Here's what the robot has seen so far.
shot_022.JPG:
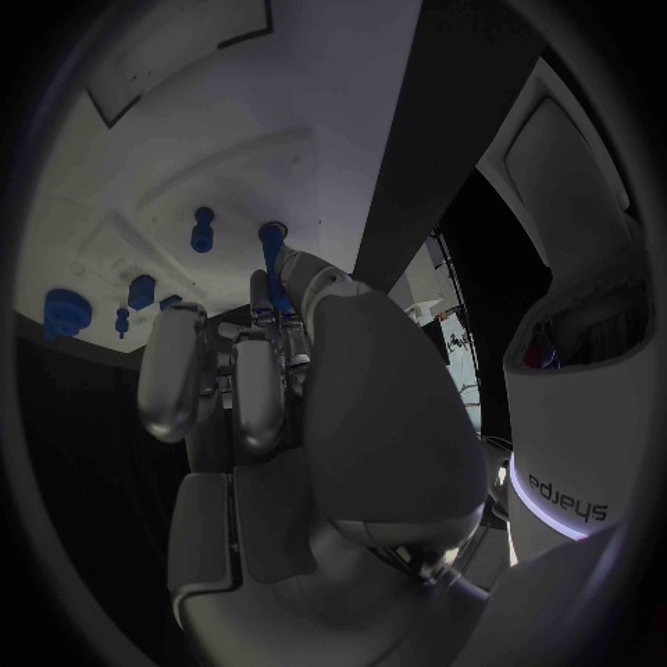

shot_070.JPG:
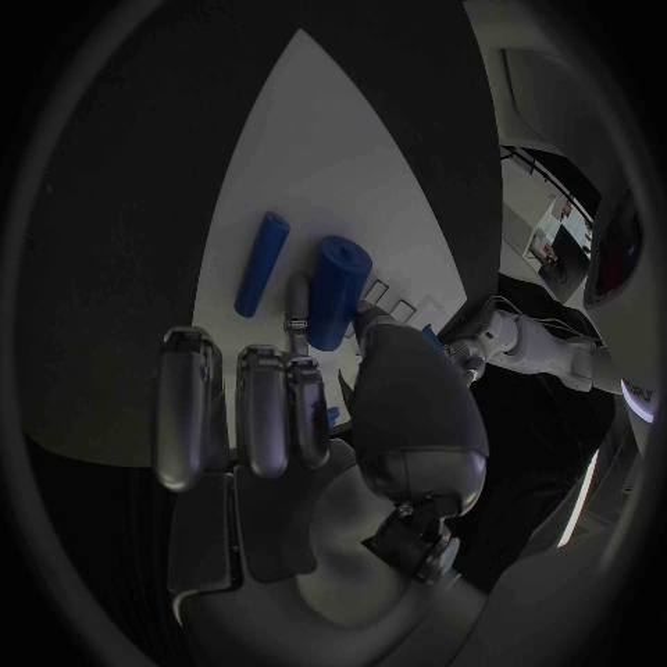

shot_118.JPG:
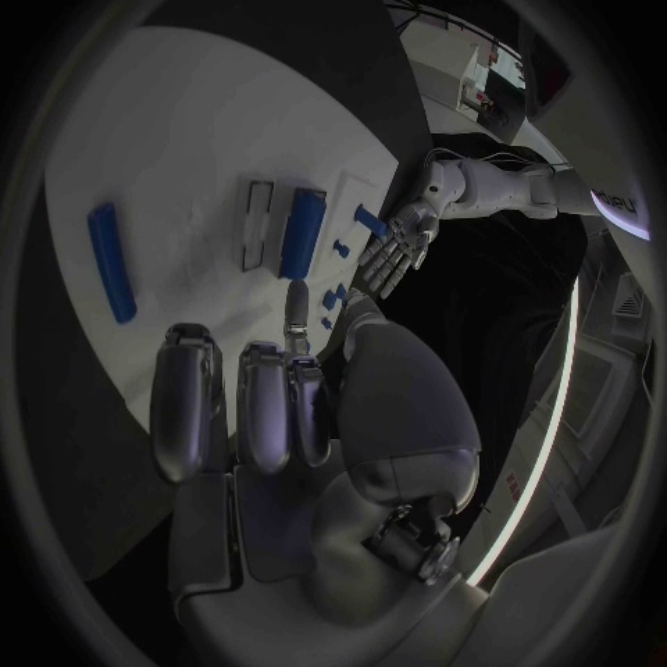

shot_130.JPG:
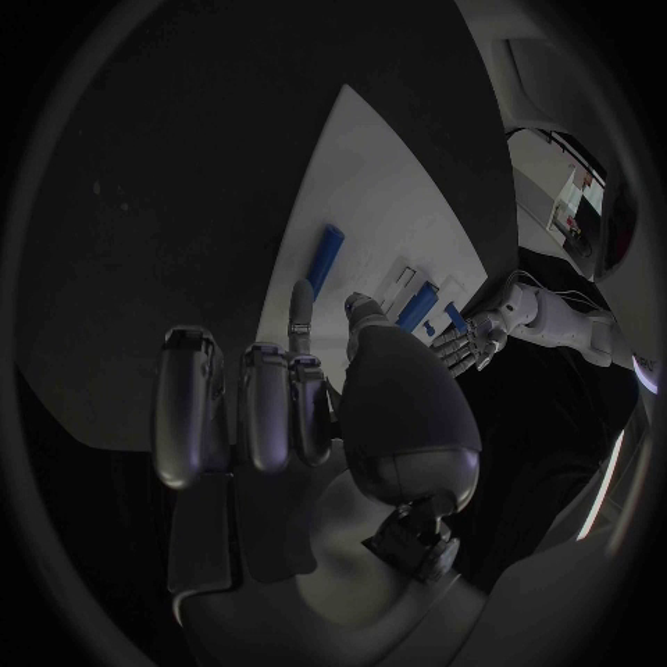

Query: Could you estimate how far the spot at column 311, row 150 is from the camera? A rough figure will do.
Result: around 9 centimetres
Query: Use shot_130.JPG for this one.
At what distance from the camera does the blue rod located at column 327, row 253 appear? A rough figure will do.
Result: around 13 centimetres
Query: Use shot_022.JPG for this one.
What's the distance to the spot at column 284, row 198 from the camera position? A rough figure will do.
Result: around 11 centimetres
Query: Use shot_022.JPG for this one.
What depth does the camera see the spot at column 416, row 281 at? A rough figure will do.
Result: around 155 centimetres
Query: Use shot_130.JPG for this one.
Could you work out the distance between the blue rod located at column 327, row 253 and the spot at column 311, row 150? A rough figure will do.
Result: around 6 centimetres
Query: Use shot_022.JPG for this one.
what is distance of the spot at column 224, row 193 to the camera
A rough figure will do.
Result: around 9 centimetres
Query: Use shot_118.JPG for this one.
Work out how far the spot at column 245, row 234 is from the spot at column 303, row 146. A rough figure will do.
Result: around 8 centimetres
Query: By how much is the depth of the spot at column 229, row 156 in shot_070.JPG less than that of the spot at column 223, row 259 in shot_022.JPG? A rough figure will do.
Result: 7 centimetres
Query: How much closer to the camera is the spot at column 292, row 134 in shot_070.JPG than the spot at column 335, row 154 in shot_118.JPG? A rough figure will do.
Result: 8 centimetres
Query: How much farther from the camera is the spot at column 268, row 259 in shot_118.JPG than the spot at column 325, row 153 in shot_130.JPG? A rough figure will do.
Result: 5 centimetres
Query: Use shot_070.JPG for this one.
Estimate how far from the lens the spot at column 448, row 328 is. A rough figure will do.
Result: around 37 centimetres
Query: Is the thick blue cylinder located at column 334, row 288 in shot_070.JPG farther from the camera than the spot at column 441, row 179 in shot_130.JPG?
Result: no
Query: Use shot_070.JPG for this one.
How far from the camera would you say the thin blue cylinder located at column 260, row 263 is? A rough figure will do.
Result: around 9 centimetres
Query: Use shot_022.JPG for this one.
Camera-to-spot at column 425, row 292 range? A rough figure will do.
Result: around 156 centimetres
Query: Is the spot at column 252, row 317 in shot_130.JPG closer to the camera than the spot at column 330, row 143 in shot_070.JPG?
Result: no
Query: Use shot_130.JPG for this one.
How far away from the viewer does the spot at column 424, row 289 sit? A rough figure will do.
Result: around 19 centimetres
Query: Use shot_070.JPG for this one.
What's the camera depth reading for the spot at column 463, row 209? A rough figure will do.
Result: around 15 centimetres
